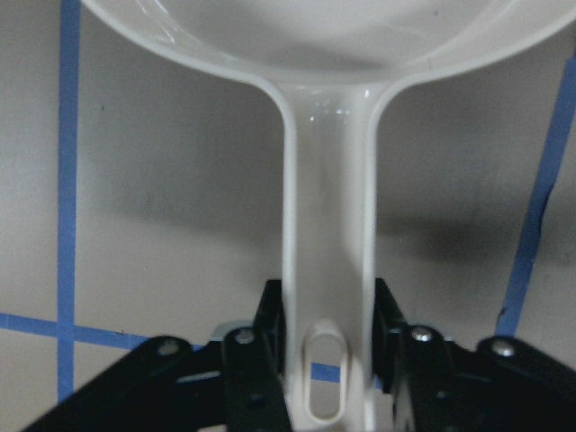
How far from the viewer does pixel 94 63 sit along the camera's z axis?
8.14 inches

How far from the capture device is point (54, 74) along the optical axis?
209 mm

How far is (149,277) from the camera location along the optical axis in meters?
0.221

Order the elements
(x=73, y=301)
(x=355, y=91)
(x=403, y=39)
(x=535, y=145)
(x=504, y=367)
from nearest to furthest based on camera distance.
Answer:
1. (x=504, y=367)
2. (x=355, y=91)
3. (x=403, y=39)
4. (x=535, y=145)
5. (x=73, y=301)

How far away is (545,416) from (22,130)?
0.808 feet

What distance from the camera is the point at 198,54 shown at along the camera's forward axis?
0.174 metres

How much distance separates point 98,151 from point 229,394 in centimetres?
16.9

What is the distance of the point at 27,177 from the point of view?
217 mm

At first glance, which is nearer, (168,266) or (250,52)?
(250,52)

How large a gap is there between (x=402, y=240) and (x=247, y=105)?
0.337ft

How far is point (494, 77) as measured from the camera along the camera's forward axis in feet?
0.649

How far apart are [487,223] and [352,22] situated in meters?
0.116

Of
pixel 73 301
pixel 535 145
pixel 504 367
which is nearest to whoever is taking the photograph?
pixel 504 367

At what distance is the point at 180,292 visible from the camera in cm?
22.1

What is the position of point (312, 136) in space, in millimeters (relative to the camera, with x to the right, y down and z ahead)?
(8, -30, 158)

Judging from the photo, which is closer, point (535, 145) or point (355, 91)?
point (355, 91)

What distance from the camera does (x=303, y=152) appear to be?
0.517ft

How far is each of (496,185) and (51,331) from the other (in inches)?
9.71

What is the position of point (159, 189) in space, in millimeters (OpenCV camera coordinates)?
(-68, -13, 214)

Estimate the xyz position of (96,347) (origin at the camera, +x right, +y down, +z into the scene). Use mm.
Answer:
(-107, 73, 228)

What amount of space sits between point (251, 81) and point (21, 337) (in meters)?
0.196

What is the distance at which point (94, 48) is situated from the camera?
206 millimetres

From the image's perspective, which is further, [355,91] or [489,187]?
[489,187]
